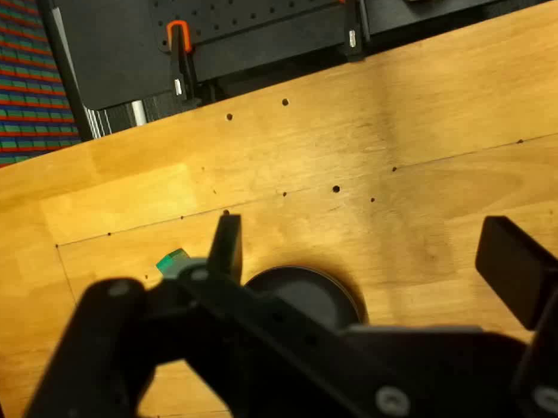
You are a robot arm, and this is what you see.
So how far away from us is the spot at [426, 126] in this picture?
21.2 inches
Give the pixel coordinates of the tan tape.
not visible
